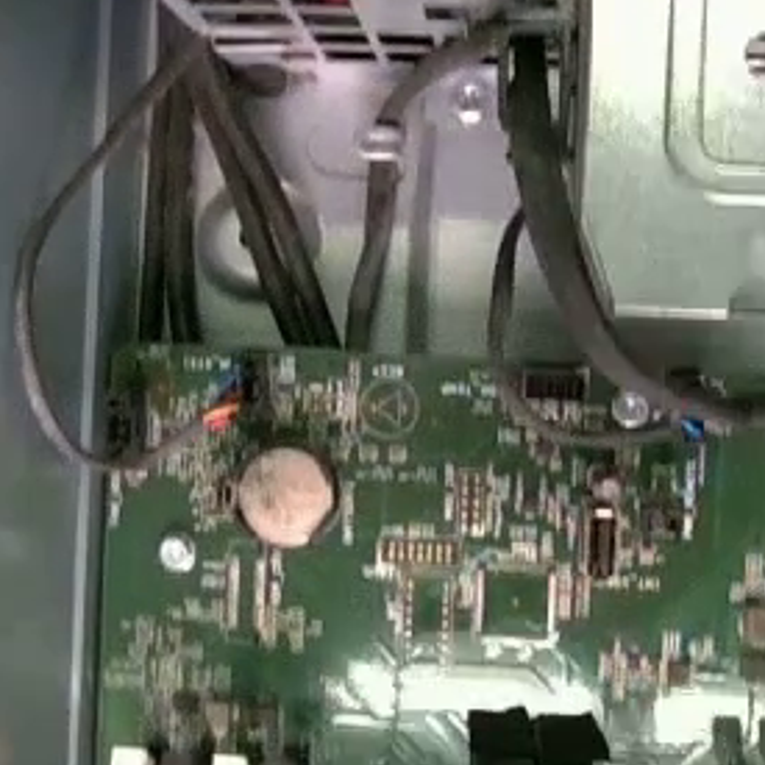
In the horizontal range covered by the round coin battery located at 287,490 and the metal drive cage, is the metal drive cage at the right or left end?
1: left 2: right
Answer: 2
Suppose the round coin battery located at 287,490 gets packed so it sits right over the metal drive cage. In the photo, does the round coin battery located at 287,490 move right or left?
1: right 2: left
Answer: 1
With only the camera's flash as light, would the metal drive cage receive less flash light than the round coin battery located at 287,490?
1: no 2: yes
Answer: 1
